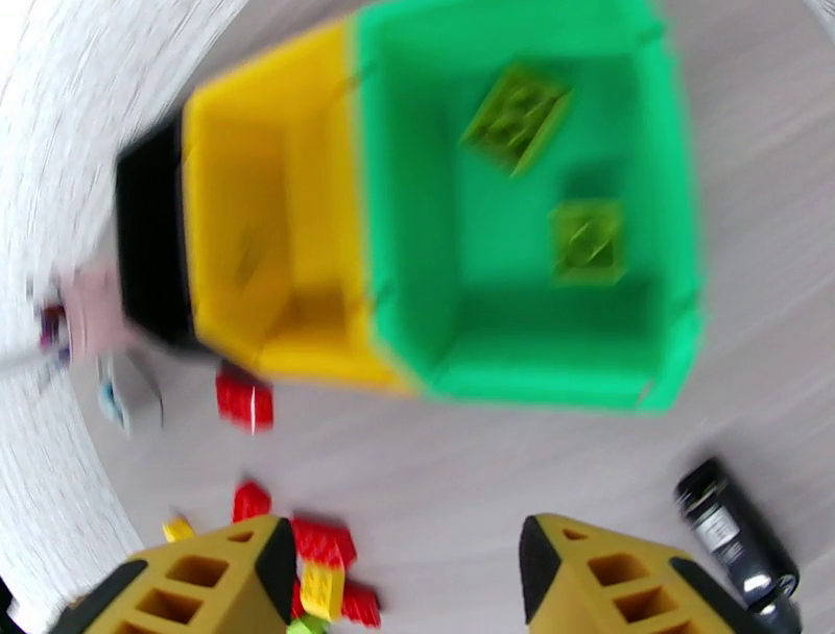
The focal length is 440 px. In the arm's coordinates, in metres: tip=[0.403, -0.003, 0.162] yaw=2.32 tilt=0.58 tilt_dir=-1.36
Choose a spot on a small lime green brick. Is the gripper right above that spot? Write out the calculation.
Small lime green brick: pixel (587, 227)
Where the gripper would land: (544, 389)
Gap right in the image ~ 0.013 m
Gap up in the image ~ 0.070 m
Image right, in the arm's axes = (cos(yaw), sin(yaw)) = (cos(2.32), sin(2.32)) = (-0.681, 0.732)
Image up, in the arm's axes = (-sin(yaw), cos(yaw)) = (-0.732, -0.681)
Move = gap right * image right + gap up * image up = 0.013 * (-0.681, 0.732) + 0.070 * (-0.732, -0.681) = (-0.060, -0.038) m
Target = tip + move = (0.403, -0.003) + (-0.060, -0.038) = (0.343, -0.041) m
Length of the move = sqrt((-0.060)**2 + (-0.038)**2) = 0.071 m
Lined up (within 0.02 m)? 0.071 >= 0.02, so no
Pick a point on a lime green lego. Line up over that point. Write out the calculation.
Lime green lego: pixel (523, 108)
Where the gripper would land: (544, 389)
Gap right in the image ~ -0.015 m
Gap up in the image ~ 0.126 m
Image right, in the arm's axes = (cos(yaw), sin(yaw)) = (cos(2.32), sin(2.32)) = (-0.681, 0.732)
Image up, in the arm's axes = (-sin(yaw), cos(yaw)) = (-0.732, -0.681)
Move = gap right * image right + gap up * image up = -0.015 * (-0.681, 0.732) + 0.126 * (-0.732, -0.681) = (-0.082, -0.097) m
Target = tip + move = (0.403, -0.003) + (-0.082, -0.097) = (0.321, -0.100) m
Length of the move = sqrt((-0.082)**2 + (-0.097)**2) = 0.127 m
Lined up to begin with (within 0.02 m)? 0.127 >= 0.02, so no
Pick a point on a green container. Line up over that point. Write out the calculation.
Green container: pixel (494, 315)
Where the gripper would land: (544, 389)
Gap right in the image ~ -0.037 m
Gap up in the image ~ 0.023 m
Image right, in the arm's axes = (cos(yaw), sin(yaw)) = (cos(2.32), sin(2.32)) = (-0.681, 0.732)
Image up, in the arm's axes = (-sin(yaw), cos(yaw)) = (-0.732, -0.681)
Move = gap right * image right + gap up * image up = -0.037 * (-0.681, 0.732) + 0.023 * (-0.732, -0.681) = (0.008, -0.043) m
Target = tip + move = (0.403, -0.003) + (0.008, -0.043) = (0.411, -0.046) m
Length of the move = sqrt(0.008**2 + (-0.043)**2) = 0.044 m
Lined up to begin with (within 0.02 m)? 0.044 >= 0.02, so no
